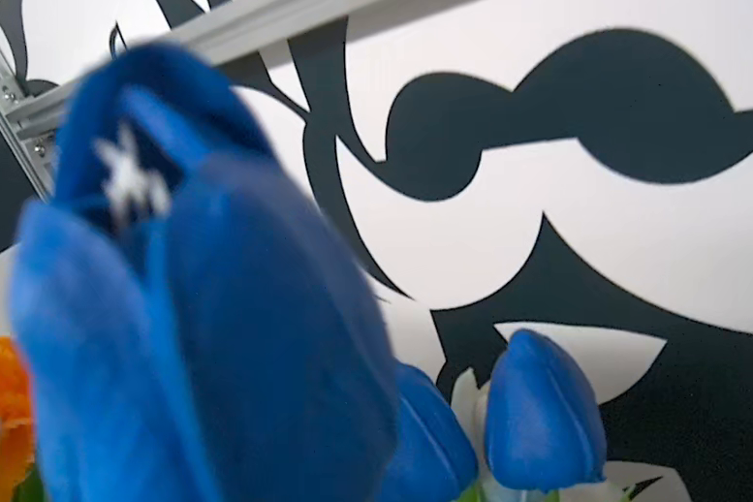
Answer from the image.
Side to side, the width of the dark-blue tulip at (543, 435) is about 30 mm.
